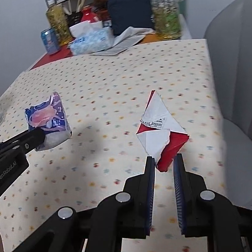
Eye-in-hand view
### Estimate the real-world distance between the red-and-white carton scrap at (165, 135) and pixel (168, 131).
0.005m

### How far back from the lens is the worktop at (107, 98)?
0.391m

### Distance from the worktop at (107, 98) to pixel (227, 124)?
0.461m

